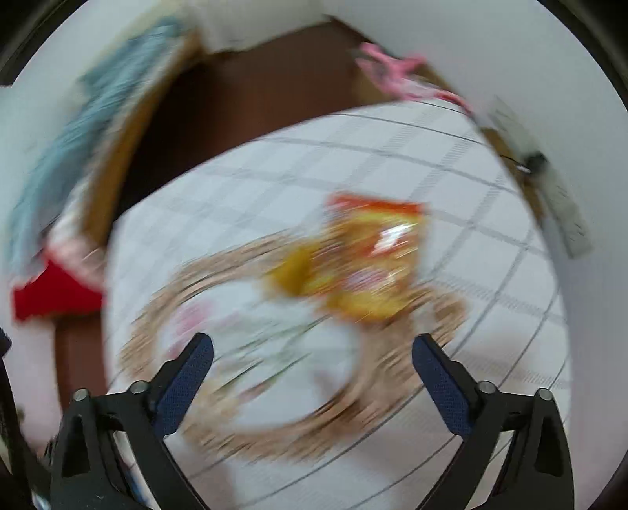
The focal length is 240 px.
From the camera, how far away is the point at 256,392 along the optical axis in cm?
19.1

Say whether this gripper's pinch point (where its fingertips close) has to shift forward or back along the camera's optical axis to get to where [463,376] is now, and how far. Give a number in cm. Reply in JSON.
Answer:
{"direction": "back", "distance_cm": 5.9}

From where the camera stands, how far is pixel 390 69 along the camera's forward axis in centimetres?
61.7

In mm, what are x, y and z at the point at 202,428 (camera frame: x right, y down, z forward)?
(-113, 168, 192)

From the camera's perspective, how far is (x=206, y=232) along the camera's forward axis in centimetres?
25.6

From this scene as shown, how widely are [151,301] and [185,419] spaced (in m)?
0.147

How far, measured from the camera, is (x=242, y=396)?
0.193 meters

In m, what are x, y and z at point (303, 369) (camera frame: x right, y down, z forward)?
(-0.007, 0.085, 0.189)

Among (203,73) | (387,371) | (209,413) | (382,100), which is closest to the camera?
(387,371)

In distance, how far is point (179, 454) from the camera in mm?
187

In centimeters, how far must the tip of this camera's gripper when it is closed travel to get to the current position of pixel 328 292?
6.5

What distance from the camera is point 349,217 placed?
0.668ft

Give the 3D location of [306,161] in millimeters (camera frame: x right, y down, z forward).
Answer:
(-5, -116, 250)

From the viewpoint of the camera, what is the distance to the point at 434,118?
0.229m

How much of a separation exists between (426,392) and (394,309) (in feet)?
0.246

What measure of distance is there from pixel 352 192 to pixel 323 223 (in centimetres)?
4.2

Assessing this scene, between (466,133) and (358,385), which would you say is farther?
(466,133)

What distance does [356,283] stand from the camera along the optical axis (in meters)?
0.185

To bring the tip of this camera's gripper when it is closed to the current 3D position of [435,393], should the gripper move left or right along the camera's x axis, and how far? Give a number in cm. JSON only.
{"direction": "right", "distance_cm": 5.0}

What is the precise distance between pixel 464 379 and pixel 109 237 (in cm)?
90.0

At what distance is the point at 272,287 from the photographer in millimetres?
216

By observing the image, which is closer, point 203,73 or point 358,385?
point 358,385

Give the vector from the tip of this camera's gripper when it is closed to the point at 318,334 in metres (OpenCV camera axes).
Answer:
(0.005, 0.019, 0.065)

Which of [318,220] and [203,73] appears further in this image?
[203,73]

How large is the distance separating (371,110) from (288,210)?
0.173 meters

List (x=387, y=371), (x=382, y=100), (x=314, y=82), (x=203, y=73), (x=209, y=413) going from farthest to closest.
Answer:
(x=203, y=73)
(x=314, y=82)
(x=382, y=100)
(x=209, y=413)
(x=387, y=371)

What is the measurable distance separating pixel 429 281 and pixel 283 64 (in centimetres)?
159.0
